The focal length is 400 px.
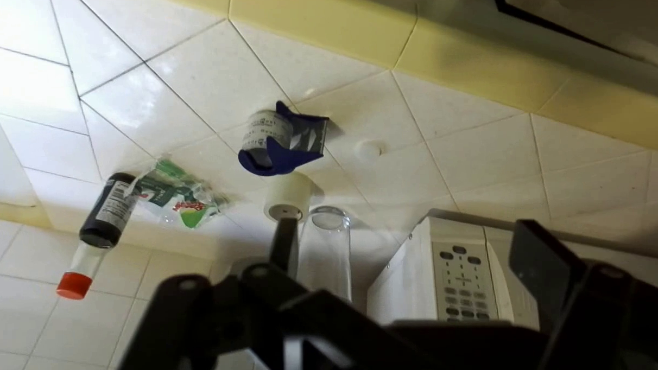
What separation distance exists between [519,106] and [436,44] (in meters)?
0.11

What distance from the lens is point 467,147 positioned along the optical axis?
0.45 metres

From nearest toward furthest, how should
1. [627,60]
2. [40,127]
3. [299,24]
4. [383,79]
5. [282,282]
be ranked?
[282,282]
[299,24]
[383,79]
[627,60]
[40,127]

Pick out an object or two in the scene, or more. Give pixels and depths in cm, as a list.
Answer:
- counter [205, 74]: 40.0 cm

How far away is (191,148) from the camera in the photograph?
0.50 m

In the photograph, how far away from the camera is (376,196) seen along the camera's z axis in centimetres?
53.8

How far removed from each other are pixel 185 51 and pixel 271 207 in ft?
0.67

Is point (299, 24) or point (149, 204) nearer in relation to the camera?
point (299, 24)

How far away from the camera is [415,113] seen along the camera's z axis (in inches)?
16.28

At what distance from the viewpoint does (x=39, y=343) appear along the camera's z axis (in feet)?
2.03

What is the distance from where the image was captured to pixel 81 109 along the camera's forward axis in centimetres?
46.1

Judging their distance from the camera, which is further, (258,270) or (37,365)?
(37,365)

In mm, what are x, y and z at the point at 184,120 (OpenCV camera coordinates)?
(-165, -74, 458)

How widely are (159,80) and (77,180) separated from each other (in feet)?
0.90

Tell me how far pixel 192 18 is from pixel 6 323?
59.4 cm

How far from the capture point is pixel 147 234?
69.7 cm

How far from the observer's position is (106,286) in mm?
686

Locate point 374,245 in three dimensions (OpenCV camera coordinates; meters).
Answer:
(0.075, 0.099, 0.649)
